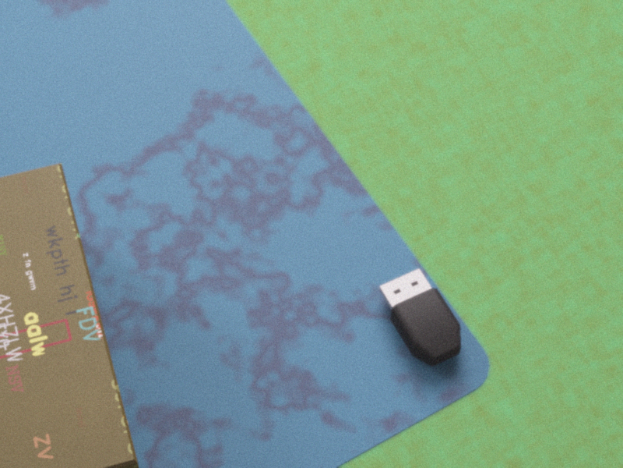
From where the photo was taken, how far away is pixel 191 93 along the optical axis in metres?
0.512

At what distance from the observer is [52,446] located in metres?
0.396

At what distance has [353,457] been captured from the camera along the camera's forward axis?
1.449 ft

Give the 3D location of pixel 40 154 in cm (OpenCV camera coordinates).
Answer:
(-9.0, -2.7, 49.9)

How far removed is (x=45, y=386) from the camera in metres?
0.405

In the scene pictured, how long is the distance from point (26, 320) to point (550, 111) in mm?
1082

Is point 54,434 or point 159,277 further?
point 159,277

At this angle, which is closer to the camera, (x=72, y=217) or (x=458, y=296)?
(x=72, y=217)

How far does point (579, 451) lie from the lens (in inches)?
49.45

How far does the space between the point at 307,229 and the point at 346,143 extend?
3.094ft

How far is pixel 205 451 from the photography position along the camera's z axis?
1.452 ft

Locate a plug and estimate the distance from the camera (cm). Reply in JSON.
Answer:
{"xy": [422, 318], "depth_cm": 45.6}

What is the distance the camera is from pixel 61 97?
0.511 meters

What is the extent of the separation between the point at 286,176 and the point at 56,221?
91 millimetres

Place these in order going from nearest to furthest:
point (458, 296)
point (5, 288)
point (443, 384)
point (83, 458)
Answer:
1. point (83, 458)
2. point (5, 288)
3. point (443, 384)
4. point (458, 296)

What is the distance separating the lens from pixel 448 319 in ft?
1.494

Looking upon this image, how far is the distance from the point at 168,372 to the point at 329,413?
0.166ft

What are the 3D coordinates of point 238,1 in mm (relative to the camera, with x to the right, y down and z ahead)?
(-73, -234, 1514)
